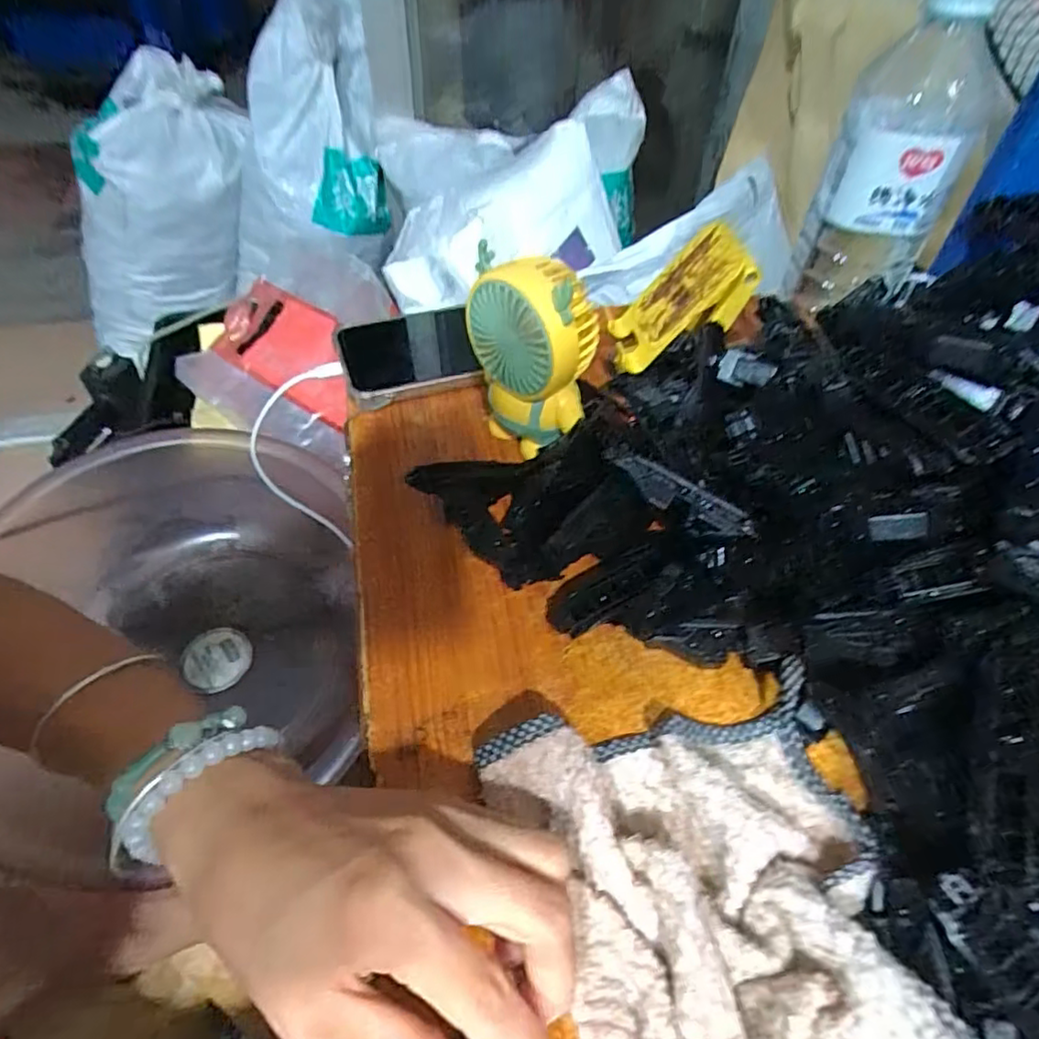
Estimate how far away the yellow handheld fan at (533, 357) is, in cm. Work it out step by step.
Edge pixels: (529, 257), (529, 459)
Physical span ≈ 10.9 cm
Span in pixels = 459 - 257 = 202 px
Focal length ≈ 620 px
Distance from the camera = focal length × physical span / span in pixels = 620 × 10.9 / 202 = 33.5 cm
